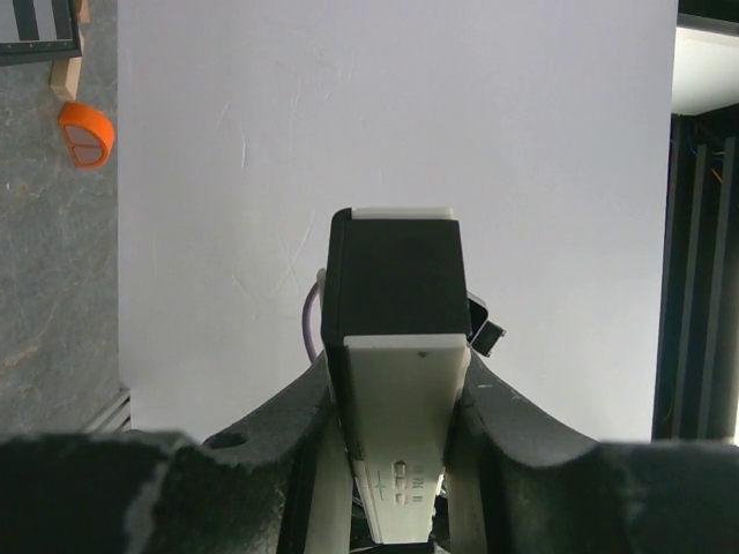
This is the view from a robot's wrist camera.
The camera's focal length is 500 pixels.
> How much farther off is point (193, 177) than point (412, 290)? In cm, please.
67.8 cm
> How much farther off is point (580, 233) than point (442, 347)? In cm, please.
77.5 cm
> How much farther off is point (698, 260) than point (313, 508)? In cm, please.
216.6 cm
